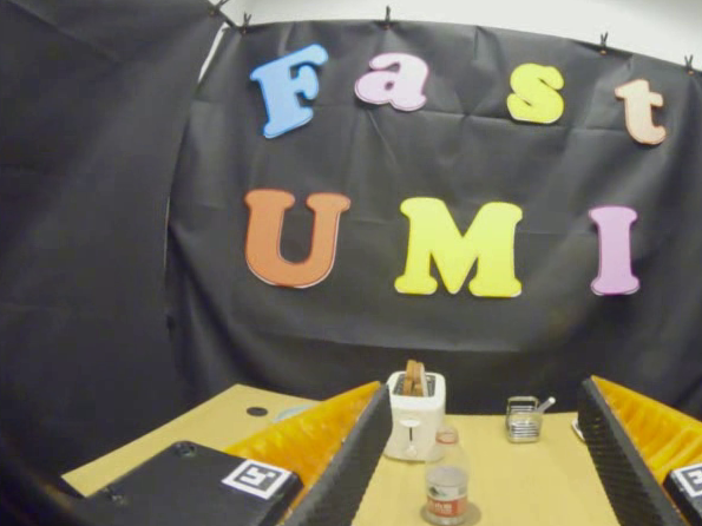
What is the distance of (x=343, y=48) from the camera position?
3.844ft

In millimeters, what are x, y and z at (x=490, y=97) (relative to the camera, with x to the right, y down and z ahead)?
(404, -599, 1050)

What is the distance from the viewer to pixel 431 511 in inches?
18.19

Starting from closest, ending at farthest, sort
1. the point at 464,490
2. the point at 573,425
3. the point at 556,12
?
the point at 464,490, the point at 573,425, the point at 556,12

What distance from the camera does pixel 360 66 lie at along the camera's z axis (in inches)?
45.22

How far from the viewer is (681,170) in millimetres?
892

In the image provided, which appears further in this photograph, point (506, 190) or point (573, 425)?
point (506, 190)

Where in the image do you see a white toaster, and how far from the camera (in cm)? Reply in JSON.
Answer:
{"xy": [414, 415], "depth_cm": 66.7}

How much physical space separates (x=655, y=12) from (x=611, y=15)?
0.937ft

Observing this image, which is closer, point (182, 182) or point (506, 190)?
point (506, 190)

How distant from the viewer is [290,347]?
110.2 centimetres

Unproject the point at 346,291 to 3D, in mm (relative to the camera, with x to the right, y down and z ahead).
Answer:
(-16, 91, 1083)

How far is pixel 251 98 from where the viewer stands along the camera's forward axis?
1218 millimetres

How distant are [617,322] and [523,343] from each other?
0.299m

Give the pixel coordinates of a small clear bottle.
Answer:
(447, 492)

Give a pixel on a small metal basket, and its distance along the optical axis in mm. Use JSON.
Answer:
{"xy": [525, 419], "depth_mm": 728}

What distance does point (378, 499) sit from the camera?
553 millimetres

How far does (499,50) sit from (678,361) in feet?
4.446

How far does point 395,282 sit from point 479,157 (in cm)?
48.1

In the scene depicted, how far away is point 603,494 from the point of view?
0.456 metres
